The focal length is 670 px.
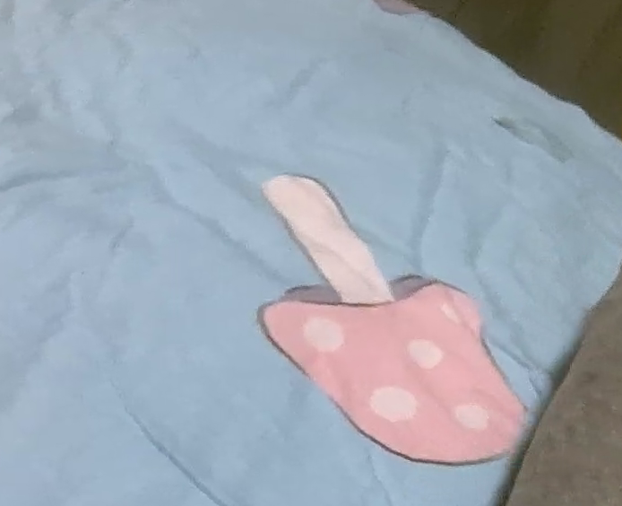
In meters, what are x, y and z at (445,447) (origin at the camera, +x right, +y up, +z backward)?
(0.049, -0.072, -0.239)

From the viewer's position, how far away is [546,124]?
503 mm

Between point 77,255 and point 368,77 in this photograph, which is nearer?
point 77,255

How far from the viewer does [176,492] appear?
0.190 m

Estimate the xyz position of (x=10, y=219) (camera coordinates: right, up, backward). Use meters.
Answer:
(-0.117, 0.017, -0.242)

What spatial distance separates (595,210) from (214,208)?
271 millimetres

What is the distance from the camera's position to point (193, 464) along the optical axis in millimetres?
199

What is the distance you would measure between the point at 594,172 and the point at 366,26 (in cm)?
20.8

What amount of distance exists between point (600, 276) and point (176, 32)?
0.297 m

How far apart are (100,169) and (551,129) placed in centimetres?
35.5

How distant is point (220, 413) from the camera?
0.713 feet

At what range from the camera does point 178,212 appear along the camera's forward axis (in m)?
0.283

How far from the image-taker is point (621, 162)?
51.4cm

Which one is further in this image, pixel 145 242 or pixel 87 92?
pixel 87 92

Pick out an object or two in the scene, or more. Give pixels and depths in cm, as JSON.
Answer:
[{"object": "blue bedsheet", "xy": [20, 198], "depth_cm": 25.3}]

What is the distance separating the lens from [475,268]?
0.330 m

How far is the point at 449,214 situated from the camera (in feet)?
1.175
